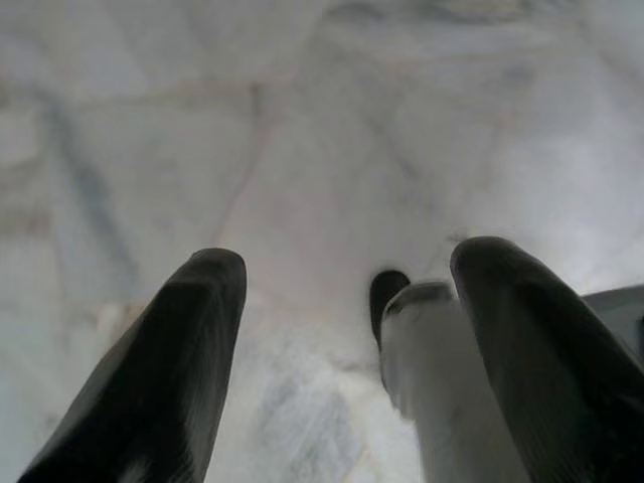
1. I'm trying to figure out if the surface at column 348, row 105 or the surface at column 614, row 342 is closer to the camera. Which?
The surface at column 614, row 342 is closer to the camera.
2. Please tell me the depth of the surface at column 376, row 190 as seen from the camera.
Estimated at 60.1 cm.
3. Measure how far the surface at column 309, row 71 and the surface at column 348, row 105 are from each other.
~7.5 cm
